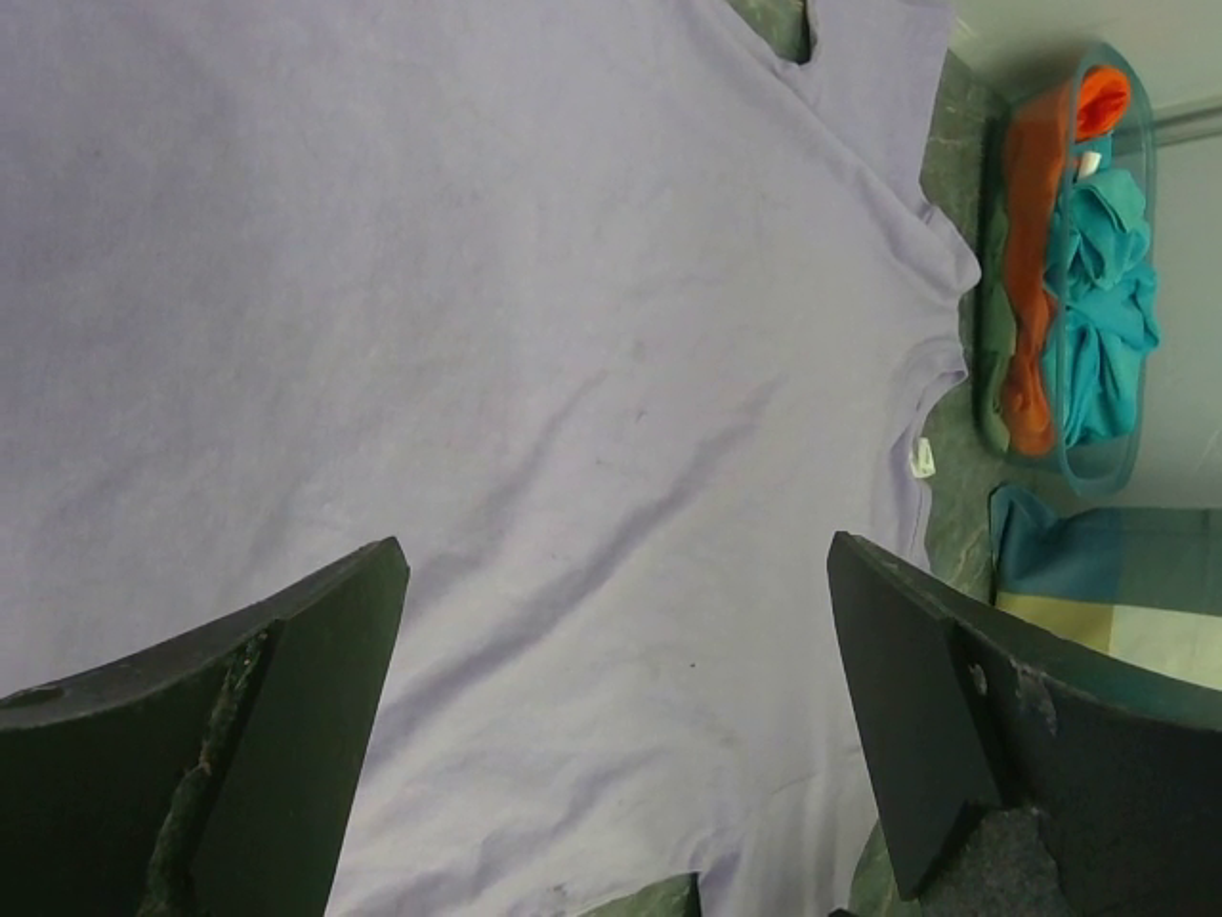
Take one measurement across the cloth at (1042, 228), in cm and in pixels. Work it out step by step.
Actual size: about 24.7 cm
Endpoints: (1004, 408), (1074, 85)
Size in the image = sqrt((1074 - 1004)^2 + (408 - 85)^2) = 330 px
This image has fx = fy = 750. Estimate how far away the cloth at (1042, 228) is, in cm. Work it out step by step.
Depth = focal length * actual size / size in the image = 750 * 24.7 / 330 = 56.1 cm
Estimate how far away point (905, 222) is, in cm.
52.2
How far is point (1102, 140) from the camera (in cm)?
59.1
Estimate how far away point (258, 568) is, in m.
0.242
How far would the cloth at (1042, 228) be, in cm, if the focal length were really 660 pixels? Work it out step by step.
Depth = focal length * actual size / size in the image = 660 * 24.7 / 330 = 49.4 cm
